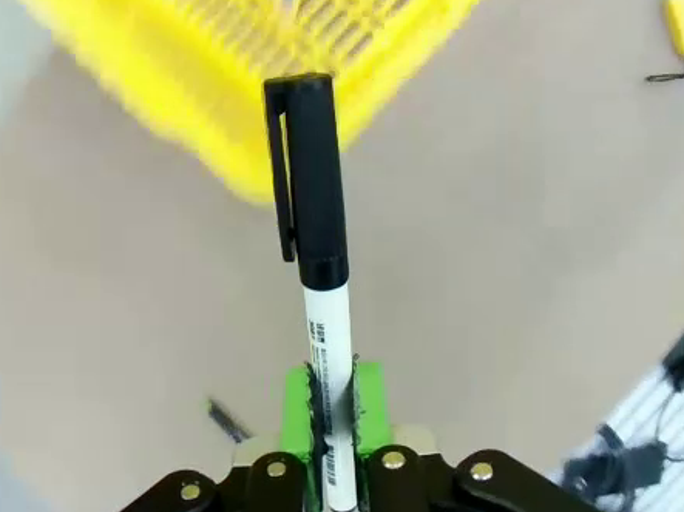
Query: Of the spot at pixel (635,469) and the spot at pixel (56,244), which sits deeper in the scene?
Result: That would be the spot at pixel (635,469).
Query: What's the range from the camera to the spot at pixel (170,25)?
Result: That's 0.409 m.
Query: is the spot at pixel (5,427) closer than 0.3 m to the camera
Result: No.
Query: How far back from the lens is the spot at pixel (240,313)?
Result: About 0.461 m.
